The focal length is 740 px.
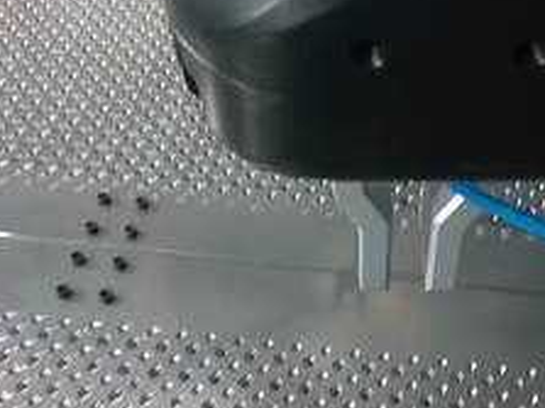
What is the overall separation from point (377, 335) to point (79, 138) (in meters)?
0.311

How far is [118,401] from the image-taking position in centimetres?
48.2

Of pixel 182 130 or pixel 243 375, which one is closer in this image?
pixel 243 375

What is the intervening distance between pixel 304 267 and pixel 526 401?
18.4 centimetres

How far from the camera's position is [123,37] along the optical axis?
746 millimetres

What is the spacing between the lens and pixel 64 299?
539mm

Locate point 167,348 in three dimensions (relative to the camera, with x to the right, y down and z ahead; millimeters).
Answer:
(-71, 98, 511)

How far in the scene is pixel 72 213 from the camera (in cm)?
59.3

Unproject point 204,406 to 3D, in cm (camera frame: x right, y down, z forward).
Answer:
(-4.4, 13.0, 47.9)

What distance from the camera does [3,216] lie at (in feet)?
1.946

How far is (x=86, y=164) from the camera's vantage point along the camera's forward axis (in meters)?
0.630

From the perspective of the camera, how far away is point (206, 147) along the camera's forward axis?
2.104 feet

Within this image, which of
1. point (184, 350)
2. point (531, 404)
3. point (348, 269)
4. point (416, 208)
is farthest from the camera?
point (416, 208)

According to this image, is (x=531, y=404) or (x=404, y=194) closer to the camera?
(x=531, y=404)

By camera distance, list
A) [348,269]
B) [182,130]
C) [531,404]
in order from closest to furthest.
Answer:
[531,404]
[348,269]
[182,130]

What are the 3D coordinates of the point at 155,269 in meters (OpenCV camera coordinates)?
(-0.085, 0.049, 0.553)

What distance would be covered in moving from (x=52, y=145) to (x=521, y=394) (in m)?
0.424

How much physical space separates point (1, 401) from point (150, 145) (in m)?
0.243

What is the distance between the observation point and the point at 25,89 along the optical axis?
2.284 feet

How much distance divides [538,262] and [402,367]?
0.144 m

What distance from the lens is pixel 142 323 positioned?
1.715 ft

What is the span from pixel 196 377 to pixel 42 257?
0.515 feet

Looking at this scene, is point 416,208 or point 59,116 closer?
point 416,208
